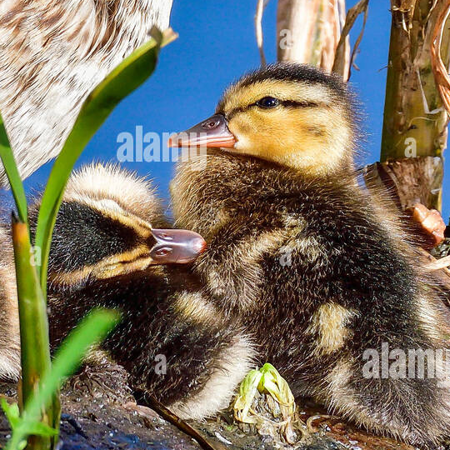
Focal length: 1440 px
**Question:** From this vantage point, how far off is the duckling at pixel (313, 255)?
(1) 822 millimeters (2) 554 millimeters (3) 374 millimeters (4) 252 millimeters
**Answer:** (3)

